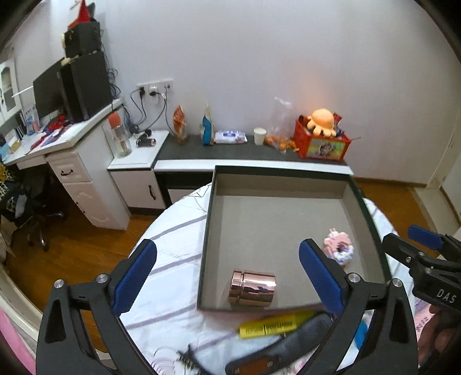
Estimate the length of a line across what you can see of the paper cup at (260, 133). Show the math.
True size ≈ 11.0 cm
Endpoints: (260, 127), (260, 145)
Apparent size = 145 − 127 = 18 px
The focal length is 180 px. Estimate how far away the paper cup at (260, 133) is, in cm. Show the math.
Distance = focal length × true size / apparent size = 180 × 11.0 / 18 = 110.0 cm
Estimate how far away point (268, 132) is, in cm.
104.7
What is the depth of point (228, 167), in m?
0.315
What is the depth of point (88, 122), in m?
0.652
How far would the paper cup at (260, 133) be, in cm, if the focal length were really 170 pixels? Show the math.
Distance = focal length × true size / apparent size = 170 × 11.0 / 18 = 103.9 cm
